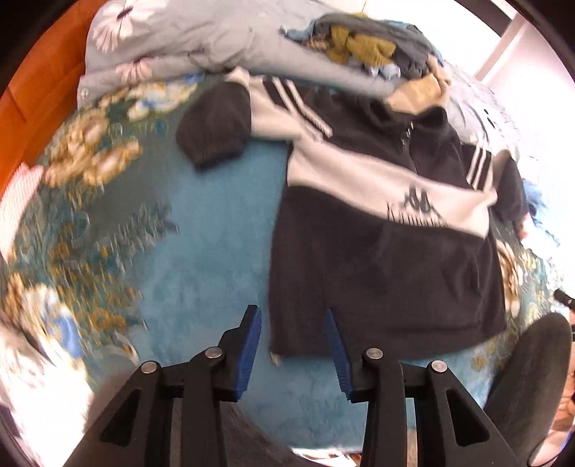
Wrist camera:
Operator: depth of pixel column 262, row 77
Roughly is fine. Don't use digits.
Robot: Three hundred ten millimetres
Operator: Work out how far pixel column 342, row 397 is from the camera's viewpoint. Roughly is fine. Don't use digits.
Robot: One hundred ninety-nine millimetres
Operator: Given pixel column 124, row 343 and pixel column 210, row 123, return the one farther from the camera.
Robot: Pixel column 210, row 123
Operator: Measure how much further back pixel column 172, row 144 is relative to pixel column 126, row 290. Roughly is fine. Don't use digits.
Robot: Seventy-nine millimetres
Operator: In this picture, how far from the camera is pixel column 262, row 420? Roughly is fine. Don't use digits.
Robot: One hundred eighty-one millimetres
Operator: I'm wondering how far pixel column 124, row 343 is from pixel column 210, row 123. Roughly is fine. Don't use digits.
Robot: Three hundred eight millimetres
